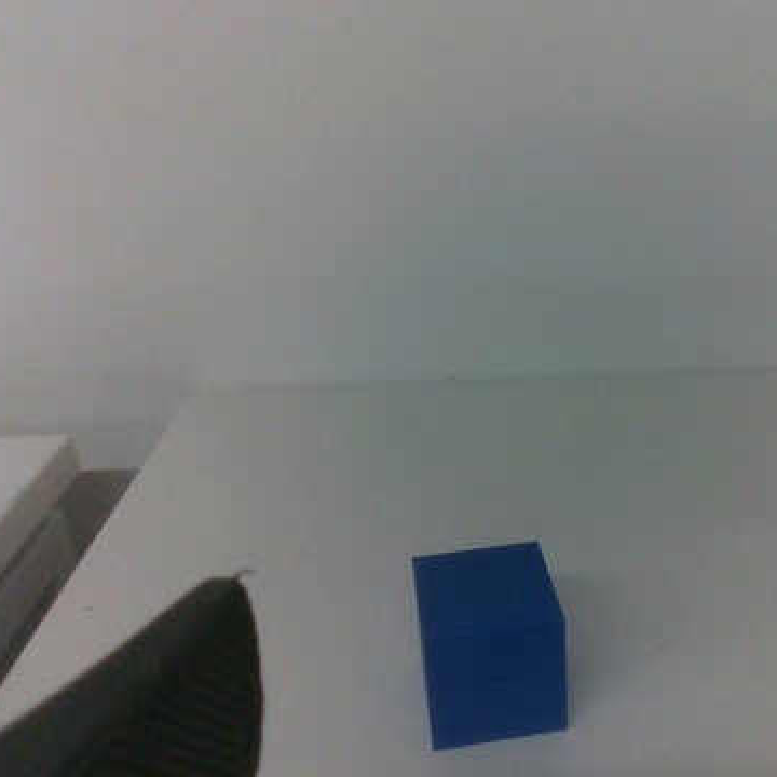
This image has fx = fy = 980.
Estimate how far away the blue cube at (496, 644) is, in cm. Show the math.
Physical span ≈ 4.7 cm
Opposite edges: (424, 652), (563, 637)
Apparent span = √((563 − 424)² + (652 − 637)²) = 140 px
Depth = focal length × physical span ÷ apparent span = 980 × 4.7 ÷ 140 = 32.9 cm
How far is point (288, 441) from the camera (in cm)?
57.0
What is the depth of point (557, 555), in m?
0.458
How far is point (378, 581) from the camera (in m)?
0.442
